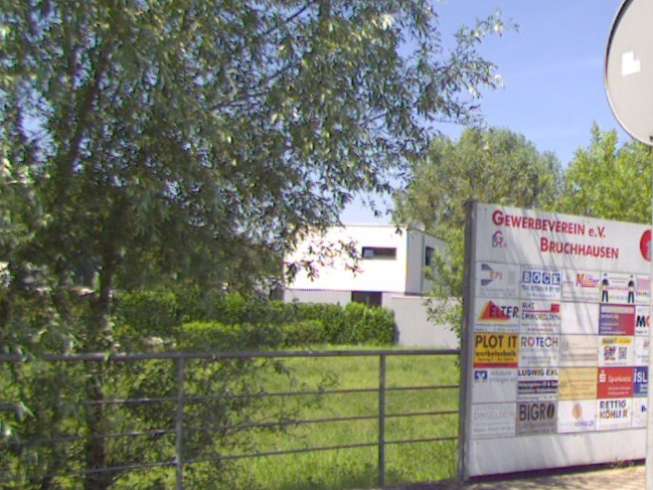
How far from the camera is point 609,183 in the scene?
10.1m

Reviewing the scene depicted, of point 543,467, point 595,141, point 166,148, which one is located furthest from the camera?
point 595,141

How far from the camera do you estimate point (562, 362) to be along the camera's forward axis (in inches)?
317

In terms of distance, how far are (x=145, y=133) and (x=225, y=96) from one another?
79cm

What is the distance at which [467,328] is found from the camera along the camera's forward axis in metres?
7.56

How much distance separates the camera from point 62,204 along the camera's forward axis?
21.7 ft

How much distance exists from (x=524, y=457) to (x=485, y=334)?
1103mm

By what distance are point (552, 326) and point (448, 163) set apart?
5.73 feet

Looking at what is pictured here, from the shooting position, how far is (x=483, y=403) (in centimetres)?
758

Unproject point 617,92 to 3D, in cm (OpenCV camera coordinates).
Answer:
(97, -49, 327)

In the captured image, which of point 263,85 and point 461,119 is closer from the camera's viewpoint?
point 263,85

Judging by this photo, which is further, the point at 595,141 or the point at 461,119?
the point at 595,141

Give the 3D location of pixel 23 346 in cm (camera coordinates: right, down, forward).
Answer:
(-176, 59, 628)

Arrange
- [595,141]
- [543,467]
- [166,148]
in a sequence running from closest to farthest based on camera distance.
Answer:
[166,148], [543,467], [595,141]

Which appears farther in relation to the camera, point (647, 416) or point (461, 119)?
point (647, 416)

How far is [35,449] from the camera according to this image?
6078 mm

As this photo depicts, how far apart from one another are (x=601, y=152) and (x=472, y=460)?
5.28 meters

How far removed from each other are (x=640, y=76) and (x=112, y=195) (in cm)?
398

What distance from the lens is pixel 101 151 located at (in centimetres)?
756

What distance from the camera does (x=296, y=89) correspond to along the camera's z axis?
630 cm

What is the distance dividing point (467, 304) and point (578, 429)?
1.57 meters

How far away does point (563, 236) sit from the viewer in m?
8.11

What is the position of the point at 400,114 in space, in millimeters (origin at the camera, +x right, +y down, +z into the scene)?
(615, -1000, 8062)
